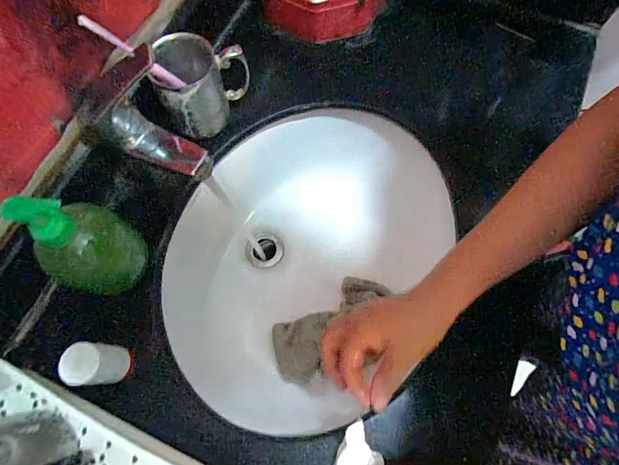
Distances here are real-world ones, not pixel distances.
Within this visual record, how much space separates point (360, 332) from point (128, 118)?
0.315m

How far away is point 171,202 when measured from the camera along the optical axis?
1.431 ft

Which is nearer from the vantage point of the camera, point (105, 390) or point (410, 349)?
point (410, 349)

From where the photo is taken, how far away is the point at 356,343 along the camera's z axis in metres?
0.349

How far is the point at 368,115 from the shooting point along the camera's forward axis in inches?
21.63

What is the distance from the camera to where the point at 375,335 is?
1.150 feet

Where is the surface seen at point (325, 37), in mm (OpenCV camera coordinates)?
(24, -284, 559)

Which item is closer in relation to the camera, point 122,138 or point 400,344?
point 400,344

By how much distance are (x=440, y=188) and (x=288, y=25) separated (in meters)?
0.324

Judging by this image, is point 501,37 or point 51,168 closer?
point 51,168

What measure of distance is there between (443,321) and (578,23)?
1.704 ft

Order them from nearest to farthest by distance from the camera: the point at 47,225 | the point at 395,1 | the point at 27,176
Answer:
the point at 47,225, the point at 27,176, the point at 395,1

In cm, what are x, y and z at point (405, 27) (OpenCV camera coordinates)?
(14.4, -30.5, 57.3)

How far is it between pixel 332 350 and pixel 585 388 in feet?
0.684

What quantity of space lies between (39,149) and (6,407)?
249 millimetres

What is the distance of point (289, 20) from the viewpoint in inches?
20.90

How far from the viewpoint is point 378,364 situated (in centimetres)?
34.6

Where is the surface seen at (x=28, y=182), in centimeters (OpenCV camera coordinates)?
(-27.8, -4.9, 38.1)

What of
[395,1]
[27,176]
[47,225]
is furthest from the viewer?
[395,1]

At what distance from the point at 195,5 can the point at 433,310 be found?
464 mm

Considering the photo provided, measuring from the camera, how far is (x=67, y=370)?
1.109 ft

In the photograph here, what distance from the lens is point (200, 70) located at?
1.523 feet

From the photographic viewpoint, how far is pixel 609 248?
0.271 m
